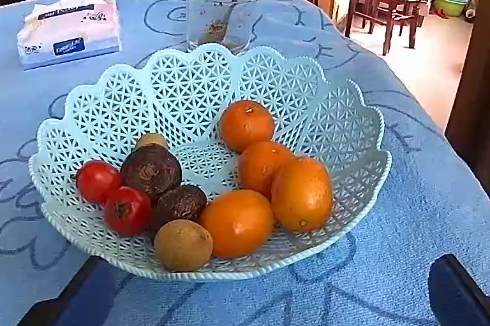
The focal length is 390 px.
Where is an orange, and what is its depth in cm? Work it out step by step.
Position in the image: (302, 188)
Edge pixels: (301, 156), (301, 231)
Apparent size = 231 - 156 = 75 px
Real size ~ 4.0 cm
Depth = focal length * real size / apparent size = 390 * 4.0 / 75 = 20.8 cm
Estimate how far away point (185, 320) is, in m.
0.183
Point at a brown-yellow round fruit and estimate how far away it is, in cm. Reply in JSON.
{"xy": [182, 243], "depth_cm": 17.8}
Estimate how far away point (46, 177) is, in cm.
19.8
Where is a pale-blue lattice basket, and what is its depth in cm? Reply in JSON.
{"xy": [178, 97], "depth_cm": 30.8}
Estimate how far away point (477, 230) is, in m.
0.200
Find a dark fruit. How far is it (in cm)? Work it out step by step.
Position in the image: (182, 203)
Edge pixels: (151, 217), (205, 196)
Apparent size = sqrt((205 - 151)**2 + (217 - 196)**2) = 58 px
Real size ~ 3.2 cm
Depth = focal length * real size / apparent size = 390 * 3.2 / 58 = 21.5 cm
